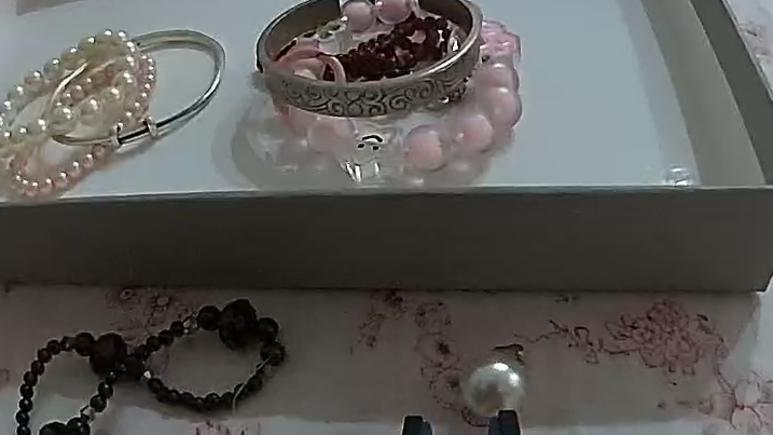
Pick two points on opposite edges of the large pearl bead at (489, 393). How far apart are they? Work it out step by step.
True size ≈ 1.4 cm
Endpoints: (468, 408), (523, 370)
Size in pixels = sqrt((523 - 468)^2 + (408 - 370)^2) = 67 px
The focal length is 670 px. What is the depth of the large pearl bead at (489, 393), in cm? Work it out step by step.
Distance from the camera = focal length * true size / size in pixels = 670 * 1.4 / 67 = 14.0 cm
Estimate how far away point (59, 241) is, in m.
0.142
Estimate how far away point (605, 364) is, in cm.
14.0
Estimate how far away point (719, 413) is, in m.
0.130
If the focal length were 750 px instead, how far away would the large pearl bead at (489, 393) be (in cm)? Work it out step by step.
Distance from the camera = focal length * true size / size in pixels = 750 * 1.4 / 67 = 15.7 cm
